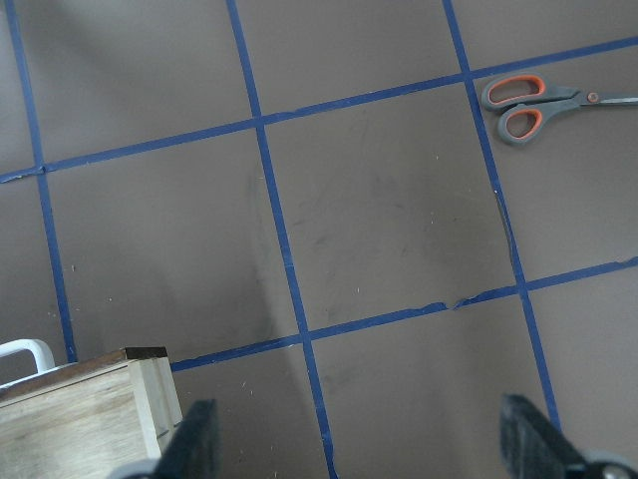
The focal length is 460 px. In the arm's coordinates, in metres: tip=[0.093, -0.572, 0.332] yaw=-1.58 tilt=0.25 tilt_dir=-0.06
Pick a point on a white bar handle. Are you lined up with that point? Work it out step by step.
White bar handle: at (38, 348)
Where the gripper would land: (332, 339)
Error right in the image ≈ -0.230 m
Error up in the image ≈ 0.007 m
Image right, in the arm's axes = (cos(yaw), sin(yaw)) = (cos(-1.58), sin(-1.58)) = (-0.009, -1.000)
Image up, in the arm's axes = (-sin(yaw), cos(yaw)) = (1.000, -0.009)
Move = error right × image right + error up × image up = -0.230 × (-0.009, -1.000) + 0.007 × (1.000, -0.009) = (0.009, 0.230) m
New position = tip + move = (0.093, -0.572) + (0.009, 0.230) = (0.102, -0.342) m
Distance to move = √(0.009² + 0.230²) = 0.230 m
Lined up (within 0.02 m)? 0.230 ≥ 0.02, so no
